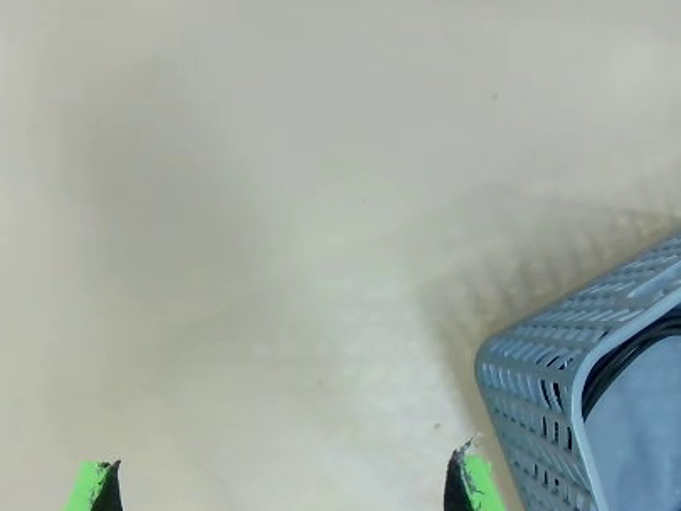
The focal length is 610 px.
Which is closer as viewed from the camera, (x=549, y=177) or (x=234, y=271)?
(x=234, y=271)

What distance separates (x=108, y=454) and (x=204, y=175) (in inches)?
6.18

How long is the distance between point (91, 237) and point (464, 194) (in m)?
0.20

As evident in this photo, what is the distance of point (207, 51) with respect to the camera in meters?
0.31

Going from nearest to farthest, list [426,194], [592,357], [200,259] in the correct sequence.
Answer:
[592,357] < [200,259] < [426,194]

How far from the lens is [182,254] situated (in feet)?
1.00

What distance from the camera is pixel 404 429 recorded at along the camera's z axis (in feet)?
1.05

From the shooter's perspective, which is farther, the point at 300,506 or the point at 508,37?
the point at 508,37

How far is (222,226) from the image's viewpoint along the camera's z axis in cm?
31.0

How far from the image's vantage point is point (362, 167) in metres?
0.32

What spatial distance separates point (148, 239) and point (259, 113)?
0.09 meters

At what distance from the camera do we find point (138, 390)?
299mm

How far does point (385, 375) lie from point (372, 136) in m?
0.13

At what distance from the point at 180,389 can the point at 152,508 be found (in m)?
0.07

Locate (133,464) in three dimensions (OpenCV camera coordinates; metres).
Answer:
(-0.109, 0.111, 0.297)

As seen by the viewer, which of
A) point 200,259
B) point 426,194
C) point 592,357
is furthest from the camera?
point 426,194

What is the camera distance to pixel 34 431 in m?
0.29

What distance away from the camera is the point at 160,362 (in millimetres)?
302

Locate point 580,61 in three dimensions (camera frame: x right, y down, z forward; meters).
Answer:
(0.150, -0.122, 0.348)

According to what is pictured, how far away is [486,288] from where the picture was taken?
0.33 meters

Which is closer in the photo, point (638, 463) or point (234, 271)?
point (234, 271)

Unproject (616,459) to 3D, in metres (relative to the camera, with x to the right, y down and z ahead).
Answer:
(0.174, 0.123, 0.337)

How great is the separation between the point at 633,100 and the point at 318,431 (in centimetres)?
28.1
